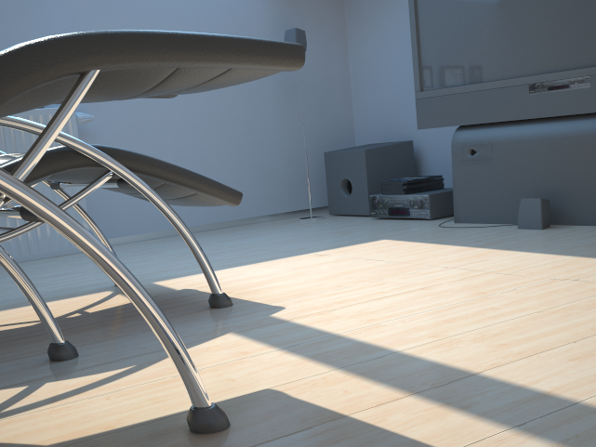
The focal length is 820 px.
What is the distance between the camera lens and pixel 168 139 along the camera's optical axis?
4.92 m

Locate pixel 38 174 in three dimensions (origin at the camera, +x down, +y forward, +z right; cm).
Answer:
(-14, 228, -73)

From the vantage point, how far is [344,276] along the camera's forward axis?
2.96 m

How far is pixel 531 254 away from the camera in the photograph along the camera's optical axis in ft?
10.2

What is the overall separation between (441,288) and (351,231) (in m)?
1.76

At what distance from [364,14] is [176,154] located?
5.31ft

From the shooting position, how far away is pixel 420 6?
436 cm

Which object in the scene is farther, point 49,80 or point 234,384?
point 234,384

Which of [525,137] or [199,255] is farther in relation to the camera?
[525,137]

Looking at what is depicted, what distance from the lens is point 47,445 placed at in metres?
1.44

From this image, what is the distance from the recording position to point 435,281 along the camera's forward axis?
272cm

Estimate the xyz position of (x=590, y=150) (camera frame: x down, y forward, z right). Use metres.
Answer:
(-0.32, 3.70, 1.28)

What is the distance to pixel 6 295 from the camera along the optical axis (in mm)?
3218

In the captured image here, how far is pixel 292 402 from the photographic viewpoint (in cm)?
157

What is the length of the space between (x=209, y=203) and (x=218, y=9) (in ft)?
8.59

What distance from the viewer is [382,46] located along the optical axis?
541 centimetres

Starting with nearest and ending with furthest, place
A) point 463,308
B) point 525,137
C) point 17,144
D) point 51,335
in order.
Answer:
point 51,335, point 463,308, point 525,137, point 17,144

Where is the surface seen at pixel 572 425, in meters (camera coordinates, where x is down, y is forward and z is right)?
(0.33, 1.35, 0.44)

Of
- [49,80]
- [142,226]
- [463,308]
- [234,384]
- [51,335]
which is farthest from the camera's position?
[142,226]

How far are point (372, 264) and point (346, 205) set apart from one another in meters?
2.01

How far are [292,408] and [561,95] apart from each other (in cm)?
272

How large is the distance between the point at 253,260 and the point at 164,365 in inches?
65.5

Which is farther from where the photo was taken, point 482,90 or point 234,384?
point 482,90
